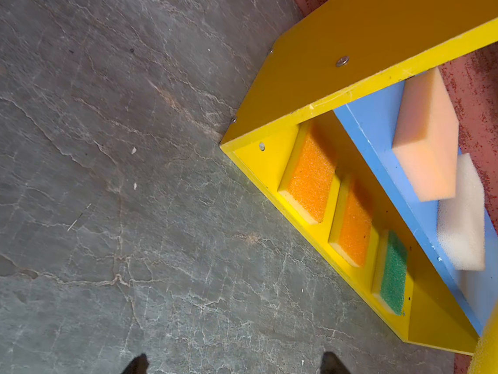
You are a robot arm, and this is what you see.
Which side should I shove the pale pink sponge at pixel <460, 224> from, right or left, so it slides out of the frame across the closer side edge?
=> Left.
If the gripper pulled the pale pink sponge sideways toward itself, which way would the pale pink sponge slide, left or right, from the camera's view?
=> Left.
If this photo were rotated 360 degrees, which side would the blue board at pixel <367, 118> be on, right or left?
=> Right.
